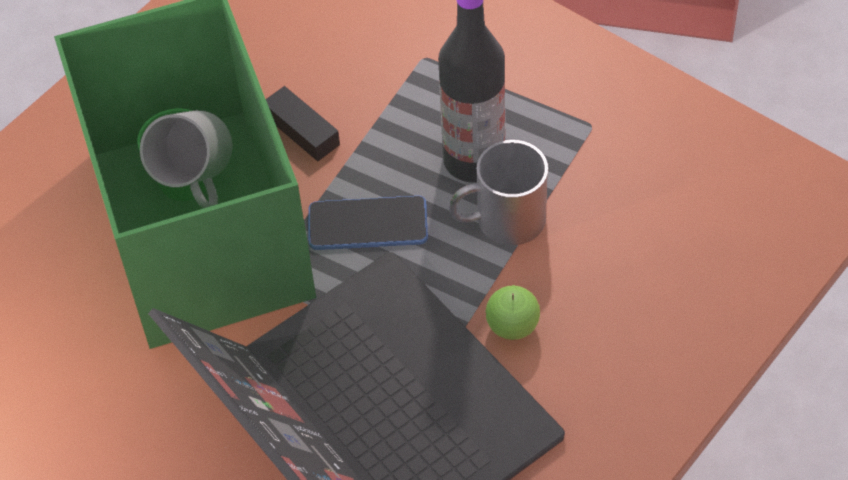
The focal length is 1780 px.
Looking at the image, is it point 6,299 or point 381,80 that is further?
point 381,80

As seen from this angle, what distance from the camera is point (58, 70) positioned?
335.2 cm

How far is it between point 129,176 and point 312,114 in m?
0.236

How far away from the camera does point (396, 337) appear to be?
201.6 centimetres

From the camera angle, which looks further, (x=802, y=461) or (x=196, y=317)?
(x=802, y=461)

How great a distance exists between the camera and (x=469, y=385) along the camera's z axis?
1.977 meters

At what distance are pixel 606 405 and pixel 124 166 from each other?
0.666 meters

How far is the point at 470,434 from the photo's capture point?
194.2 cm

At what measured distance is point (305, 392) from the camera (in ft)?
6.492

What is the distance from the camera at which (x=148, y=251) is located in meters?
1.890

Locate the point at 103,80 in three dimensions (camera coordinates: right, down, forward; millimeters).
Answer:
(-377, -188, 2095)

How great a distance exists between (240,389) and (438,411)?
0.238 m

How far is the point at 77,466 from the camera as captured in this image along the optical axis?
1.953m

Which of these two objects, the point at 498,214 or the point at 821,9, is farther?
the point at 821,9

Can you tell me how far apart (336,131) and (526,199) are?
27.9cm

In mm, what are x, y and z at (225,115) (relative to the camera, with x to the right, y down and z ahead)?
(-247, -155, 2218)

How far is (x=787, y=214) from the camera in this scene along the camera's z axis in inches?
83.05

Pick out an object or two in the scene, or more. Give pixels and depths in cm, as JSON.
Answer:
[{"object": "phone", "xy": [368, 222], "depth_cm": 211.4}]
